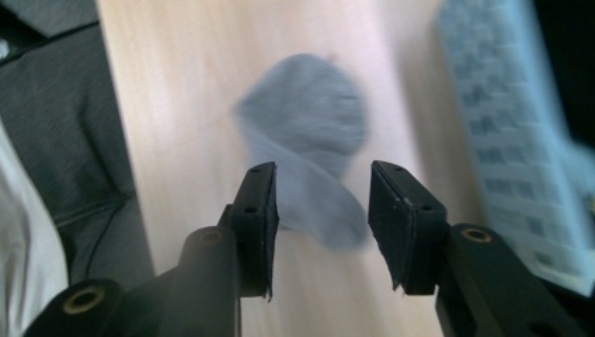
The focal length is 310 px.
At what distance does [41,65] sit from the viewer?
30.3cm

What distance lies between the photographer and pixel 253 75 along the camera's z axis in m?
0.199

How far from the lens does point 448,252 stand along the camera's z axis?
0.069 m

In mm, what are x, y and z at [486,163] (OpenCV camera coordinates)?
(97, -2, 155)

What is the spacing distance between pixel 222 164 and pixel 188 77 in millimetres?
64

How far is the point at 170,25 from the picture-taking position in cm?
20.8

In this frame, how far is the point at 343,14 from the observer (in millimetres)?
190

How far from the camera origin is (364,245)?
0.615 ft

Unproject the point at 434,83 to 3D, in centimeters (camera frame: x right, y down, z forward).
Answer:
(8.2, -5.0, 18.1)

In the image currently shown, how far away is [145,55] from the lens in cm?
20.9

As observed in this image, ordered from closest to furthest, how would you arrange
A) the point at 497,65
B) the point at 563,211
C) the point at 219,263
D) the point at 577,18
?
1. the point at 219,263
2. the point at 563,211
3. the point at 497,65
4. the point at 577,18

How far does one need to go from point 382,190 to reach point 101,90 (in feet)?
1.015

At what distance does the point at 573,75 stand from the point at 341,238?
0.493 feet

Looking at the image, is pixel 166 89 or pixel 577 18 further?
pixel 166 89

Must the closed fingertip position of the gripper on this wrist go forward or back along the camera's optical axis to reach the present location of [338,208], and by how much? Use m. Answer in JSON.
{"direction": "forward", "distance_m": 0.077}

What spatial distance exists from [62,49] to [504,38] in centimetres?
37.5

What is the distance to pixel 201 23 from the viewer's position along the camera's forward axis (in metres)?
0.205

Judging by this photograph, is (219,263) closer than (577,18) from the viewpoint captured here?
Yes

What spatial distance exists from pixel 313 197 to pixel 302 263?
4.3cm

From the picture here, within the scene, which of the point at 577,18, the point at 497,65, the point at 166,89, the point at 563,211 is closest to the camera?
the point at 563,211

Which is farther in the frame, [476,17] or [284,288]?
[284,288]

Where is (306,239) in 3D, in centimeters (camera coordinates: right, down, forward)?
(0.6, 4.5, 19.3)

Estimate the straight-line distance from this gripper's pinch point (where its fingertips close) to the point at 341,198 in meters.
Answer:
0.080

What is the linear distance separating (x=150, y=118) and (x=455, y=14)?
19.2 cm

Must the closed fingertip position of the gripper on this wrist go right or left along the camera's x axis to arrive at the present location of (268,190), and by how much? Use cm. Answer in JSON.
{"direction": "left", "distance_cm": 1.7}

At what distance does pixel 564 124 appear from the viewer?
162 mm

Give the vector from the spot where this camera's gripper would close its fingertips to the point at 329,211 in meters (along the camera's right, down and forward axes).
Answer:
(0.011, 0.020, 0.077)
